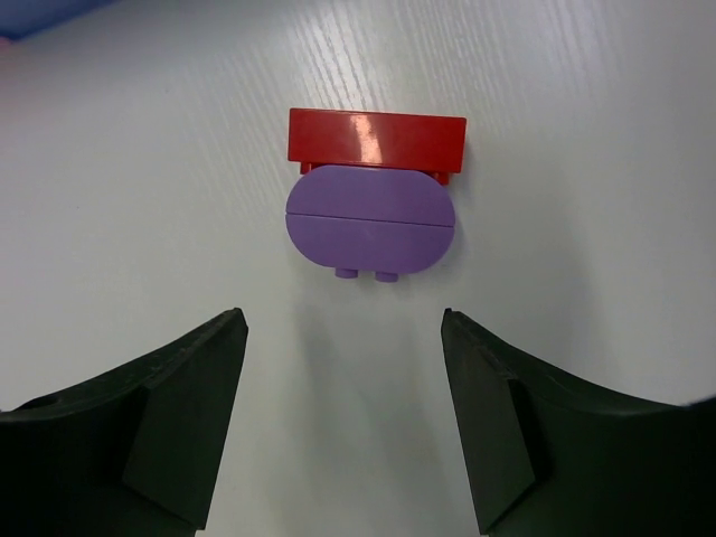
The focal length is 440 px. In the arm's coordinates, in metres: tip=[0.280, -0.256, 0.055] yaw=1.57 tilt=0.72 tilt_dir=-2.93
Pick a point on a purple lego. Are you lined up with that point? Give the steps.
Purple lego: pixel (384, 223)
Going straight down, the gripper lands at: (367, 291)
Error right in the picture ≈ 0.012 m
Error up in the picture ≈ 0.033 m
Picture right, in the arm's axes = (cos(yaw), sin(yaw)) = (cos(1.57), sin(1.57)) = (0.001, 1.000)
Picture up, in the arm's axes = (-sin(yaw), cos(yaw)) = (-1.000, 0.001)
Move = error right × picture right + error up × picture up = 0.012 × (0.001, 1.000) + 0.033 × (-1.000, 0.001) = (-0.033, 0.012) m
Goal = tip + move = (0.280, -0.256) + (-0.033, 0.012) = (0.247, -0.244) m
Length of the move = √((-0.033)² + 0.012²) = 0.035 m
Lined up (within 0.02 m)? 0.035 ≥ 0.02, so no
